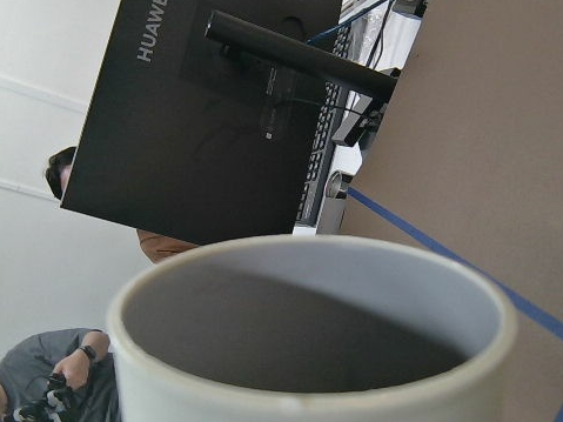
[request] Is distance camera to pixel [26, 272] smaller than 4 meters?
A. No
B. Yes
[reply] B
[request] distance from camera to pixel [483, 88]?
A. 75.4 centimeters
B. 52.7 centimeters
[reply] B
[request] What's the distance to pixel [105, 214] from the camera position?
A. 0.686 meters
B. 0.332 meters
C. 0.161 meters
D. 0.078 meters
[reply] A
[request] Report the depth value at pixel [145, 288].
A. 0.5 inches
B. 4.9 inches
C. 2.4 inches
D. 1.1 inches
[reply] B
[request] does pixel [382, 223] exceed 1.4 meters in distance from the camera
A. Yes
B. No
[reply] B
